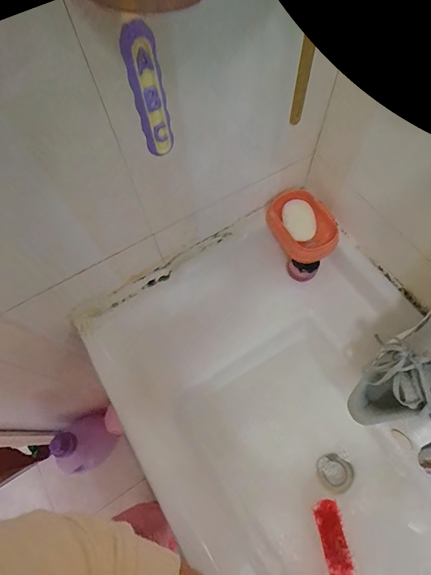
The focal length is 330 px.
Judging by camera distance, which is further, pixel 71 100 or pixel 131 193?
pixel 131 193

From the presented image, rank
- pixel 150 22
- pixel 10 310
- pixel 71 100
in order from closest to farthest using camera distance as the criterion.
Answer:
pixel 150 22
pixel 71 100
pixel 10 310

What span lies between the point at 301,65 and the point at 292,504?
1.913ft

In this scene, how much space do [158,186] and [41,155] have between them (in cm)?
14.8

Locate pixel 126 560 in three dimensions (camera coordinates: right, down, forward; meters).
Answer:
(-0.067, 0.206, 0.247)

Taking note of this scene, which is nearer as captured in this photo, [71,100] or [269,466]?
[71,100]

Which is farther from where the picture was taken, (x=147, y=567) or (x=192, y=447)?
(x=192, y=447)

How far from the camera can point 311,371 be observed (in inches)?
22.52

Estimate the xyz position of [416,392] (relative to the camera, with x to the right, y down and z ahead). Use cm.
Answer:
(22.7, 11.8, 36.8)

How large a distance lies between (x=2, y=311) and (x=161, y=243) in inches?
9.25

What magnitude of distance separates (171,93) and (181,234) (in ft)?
0.750

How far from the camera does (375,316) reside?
0.542 metres

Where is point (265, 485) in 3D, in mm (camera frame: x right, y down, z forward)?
(81, 321, 531)

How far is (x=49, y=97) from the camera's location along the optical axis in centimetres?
26.0

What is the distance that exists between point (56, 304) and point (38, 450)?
36.02 inches

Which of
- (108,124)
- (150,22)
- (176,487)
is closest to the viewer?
(150,22)

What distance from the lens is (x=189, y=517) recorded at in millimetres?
491

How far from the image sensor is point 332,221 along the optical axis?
20.74 inches

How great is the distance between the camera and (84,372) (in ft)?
2.630

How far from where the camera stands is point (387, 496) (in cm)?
51.1

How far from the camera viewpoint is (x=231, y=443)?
1.787ft

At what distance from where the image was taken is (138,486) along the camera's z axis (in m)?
1.126

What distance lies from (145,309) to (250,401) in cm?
23.9
